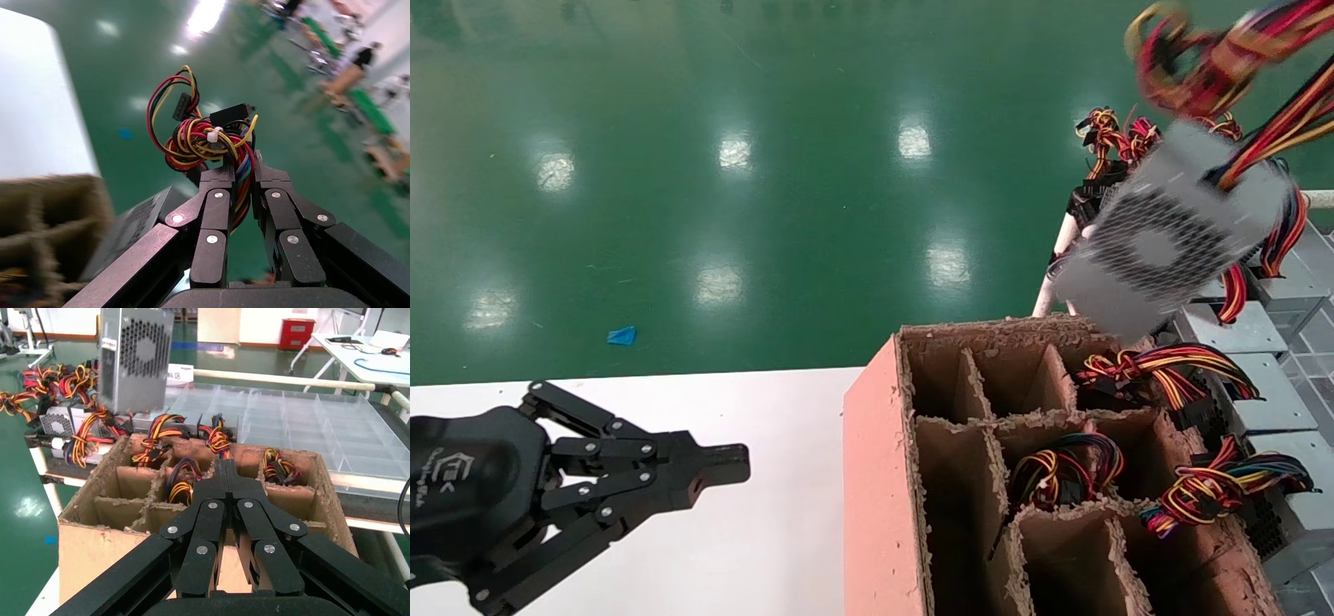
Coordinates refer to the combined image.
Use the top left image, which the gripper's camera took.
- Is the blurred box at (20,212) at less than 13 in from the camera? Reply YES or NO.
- NO
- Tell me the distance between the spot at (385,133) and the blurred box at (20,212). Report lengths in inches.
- 261.7 in
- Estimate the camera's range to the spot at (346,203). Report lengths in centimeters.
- 334.6 cm
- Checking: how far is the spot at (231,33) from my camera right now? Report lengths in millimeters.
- 4152 mm
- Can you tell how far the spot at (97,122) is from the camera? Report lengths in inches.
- 70.5 in
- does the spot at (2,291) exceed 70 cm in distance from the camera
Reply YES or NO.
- NO
